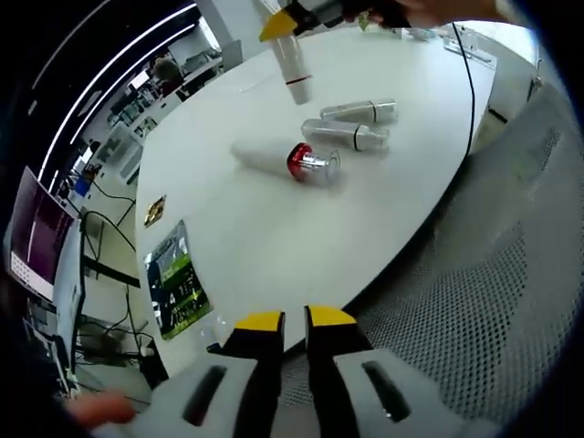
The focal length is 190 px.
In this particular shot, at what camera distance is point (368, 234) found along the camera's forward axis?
0.606ft

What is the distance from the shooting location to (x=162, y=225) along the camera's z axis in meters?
0.30

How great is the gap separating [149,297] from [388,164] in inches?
16.03

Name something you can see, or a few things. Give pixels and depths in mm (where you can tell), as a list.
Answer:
- green packet (173, 290): 220 mm
- grey mesh chair (456, 301)
- black cable (472, 95)
- white table (274, 228): 220 mm
- red collar (301, 161): 218 mm

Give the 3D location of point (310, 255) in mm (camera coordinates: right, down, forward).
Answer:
(16, 36, 193)

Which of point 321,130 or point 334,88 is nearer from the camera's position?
point 321,130

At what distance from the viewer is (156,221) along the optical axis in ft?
1.03

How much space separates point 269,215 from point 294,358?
0.16 meters

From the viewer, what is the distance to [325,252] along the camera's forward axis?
0.19 meters

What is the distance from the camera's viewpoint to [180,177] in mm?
352

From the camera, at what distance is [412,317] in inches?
5.26

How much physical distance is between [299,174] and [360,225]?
93mm

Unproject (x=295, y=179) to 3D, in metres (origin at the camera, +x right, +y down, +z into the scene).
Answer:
(0.000, -0.052, 0.246)

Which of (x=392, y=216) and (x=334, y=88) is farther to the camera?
(x=334, y=88)

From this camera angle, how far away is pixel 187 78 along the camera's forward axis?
5.839ft

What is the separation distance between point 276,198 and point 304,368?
196 millimetres

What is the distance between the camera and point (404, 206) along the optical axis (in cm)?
18.5

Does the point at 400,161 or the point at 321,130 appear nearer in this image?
the point at 400,161
